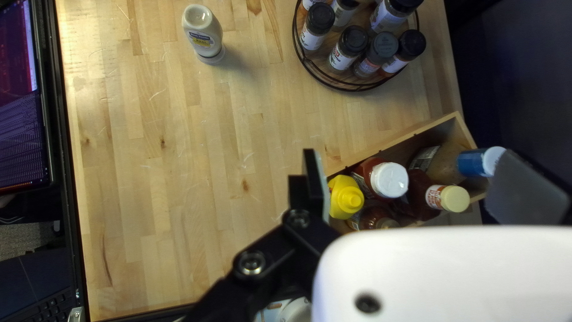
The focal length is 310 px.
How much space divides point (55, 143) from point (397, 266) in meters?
0.651

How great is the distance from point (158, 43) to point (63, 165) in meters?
0.284

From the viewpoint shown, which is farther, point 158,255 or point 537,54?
point 537,54

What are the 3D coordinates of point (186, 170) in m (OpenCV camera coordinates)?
(-0.175, 0.026, 0.587)

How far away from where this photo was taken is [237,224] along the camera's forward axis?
59.0 cm

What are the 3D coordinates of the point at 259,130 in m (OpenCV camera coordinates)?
(-0.040, -0.049, 0.604)

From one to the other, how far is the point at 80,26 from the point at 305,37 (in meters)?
0.423

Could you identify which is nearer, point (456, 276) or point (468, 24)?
point (456, 276)

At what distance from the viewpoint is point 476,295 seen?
68 mm

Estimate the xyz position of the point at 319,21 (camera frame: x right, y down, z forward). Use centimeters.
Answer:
(6.2, -21.0, 48.8)

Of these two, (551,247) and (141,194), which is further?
(141,194)

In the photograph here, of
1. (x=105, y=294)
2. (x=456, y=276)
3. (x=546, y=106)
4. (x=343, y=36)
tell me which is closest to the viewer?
(x=456, y=276)

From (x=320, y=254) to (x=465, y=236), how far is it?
42 millimetres

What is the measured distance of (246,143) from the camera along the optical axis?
0.600 metres

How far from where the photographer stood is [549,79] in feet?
2.062

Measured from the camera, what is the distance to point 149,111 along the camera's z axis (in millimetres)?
588

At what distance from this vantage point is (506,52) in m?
0.714

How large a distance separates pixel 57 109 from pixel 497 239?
67.8 centimetres

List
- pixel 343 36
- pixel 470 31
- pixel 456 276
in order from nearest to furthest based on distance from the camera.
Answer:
pixel 456 276 → pixel 343 36 → pixel 470 31

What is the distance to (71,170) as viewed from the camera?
0.571 m

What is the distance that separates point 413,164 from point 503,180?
45.4cm

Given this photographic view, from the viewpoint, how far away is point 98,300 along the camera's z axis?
1.839 feet

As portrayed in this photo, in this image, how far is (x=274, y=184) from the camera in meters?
0.600
